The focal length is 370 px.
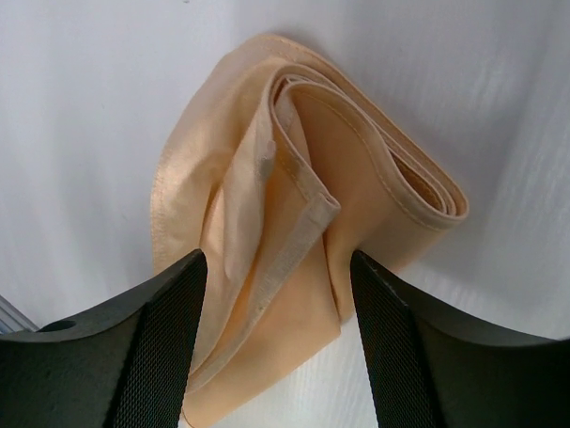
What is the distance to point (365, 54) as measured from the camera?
5.46 inches

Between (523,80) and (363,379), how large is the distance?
0.151m

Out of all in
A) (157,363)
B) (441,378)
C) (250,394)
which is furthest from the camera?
(250,394)

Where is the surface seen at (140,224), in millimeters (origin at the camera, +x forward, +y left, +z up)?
(256, 101, -7)

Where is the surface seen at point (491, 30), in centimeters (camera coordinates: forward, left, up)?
(11.6, -6.5, 5.8)

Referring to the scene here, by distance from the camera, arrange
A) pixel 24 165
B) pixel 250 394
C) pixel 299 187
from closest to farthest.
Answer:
pixel 299 187, pixel 250 394, pixel 24 165

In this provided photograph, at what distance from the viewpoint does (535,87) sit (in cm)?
11.4

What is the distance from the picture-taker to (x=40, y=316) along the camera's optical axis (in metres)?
0.435

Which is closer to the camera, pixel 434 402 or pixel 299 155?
pixel 434 402

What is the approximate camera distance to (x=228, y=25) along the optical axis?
167 mm

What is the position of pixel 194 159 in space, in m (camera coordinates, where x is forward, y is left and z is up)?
(0.163, 0.040, 0.024)

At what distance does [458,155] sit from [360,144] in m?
0.036

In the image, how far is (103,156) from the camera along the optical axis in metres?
0.255

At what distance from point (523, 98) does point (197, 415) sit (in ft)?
0.856

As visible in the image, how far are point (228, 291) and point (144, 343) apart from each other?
0.096 metres

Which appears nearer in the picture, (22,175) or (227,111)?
(227,111)

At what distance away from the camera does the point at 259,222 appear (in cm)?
14.9

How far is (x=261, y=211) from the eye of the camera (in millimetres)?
147

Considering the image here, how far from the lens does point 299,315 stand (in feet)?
0.574

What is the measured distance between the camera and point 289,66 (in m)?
0.135

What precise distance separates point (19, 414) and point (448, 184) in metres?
0.133

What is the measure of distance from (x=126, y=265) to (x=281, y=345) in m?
0.157

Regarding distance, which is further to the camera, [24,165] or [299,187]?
[24,165]
